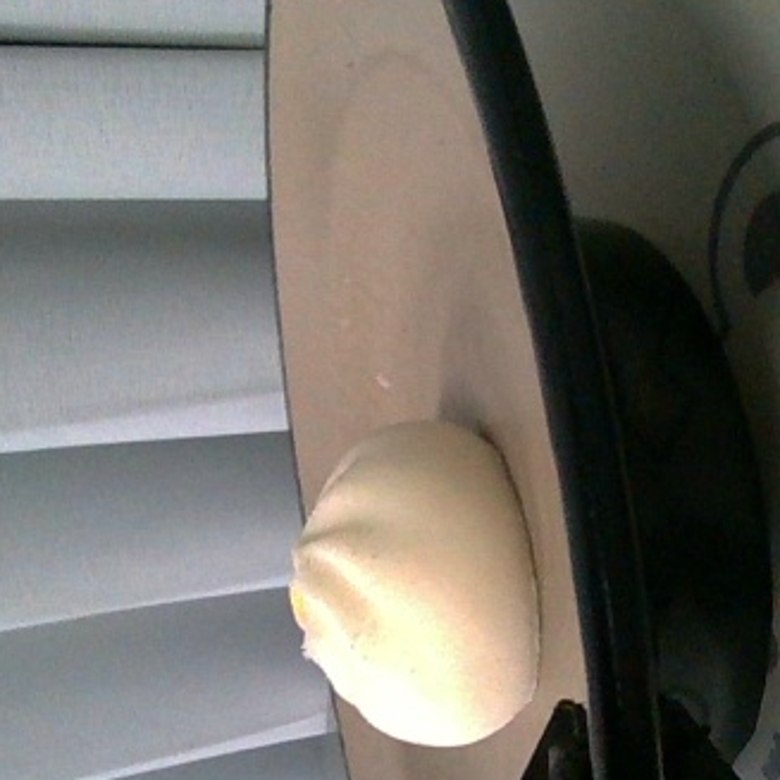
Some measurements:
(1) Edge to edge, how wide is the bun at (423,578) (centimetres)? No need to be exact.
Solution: ~4 cm.
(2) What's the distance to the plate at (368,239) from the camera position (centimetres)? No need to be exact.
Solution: ~20 cm.
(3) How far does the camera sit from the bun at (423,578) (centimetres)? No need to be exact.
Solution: ~15 cm.
